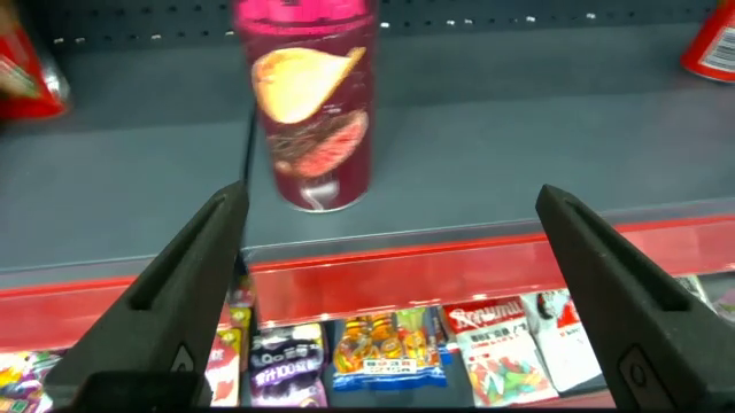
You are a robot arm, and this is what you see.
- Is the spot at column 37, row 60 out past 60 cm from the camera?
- No
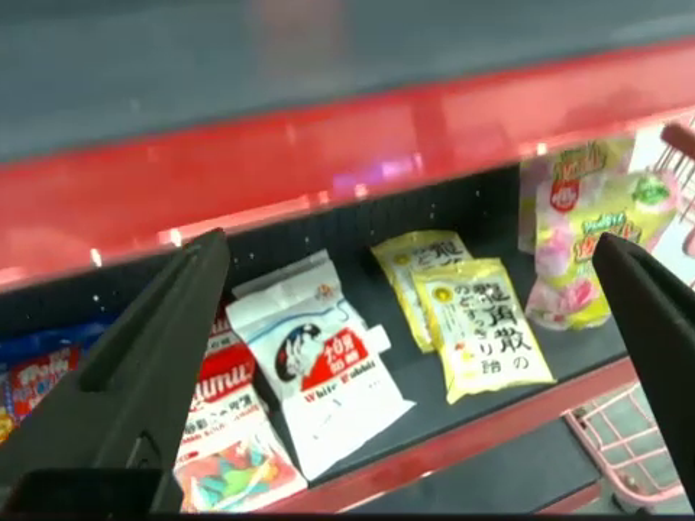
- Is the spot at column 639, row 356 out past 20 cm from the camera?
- No
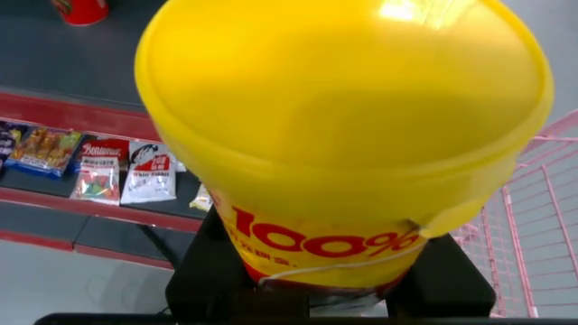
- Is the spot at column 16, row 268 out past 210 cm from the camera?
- No
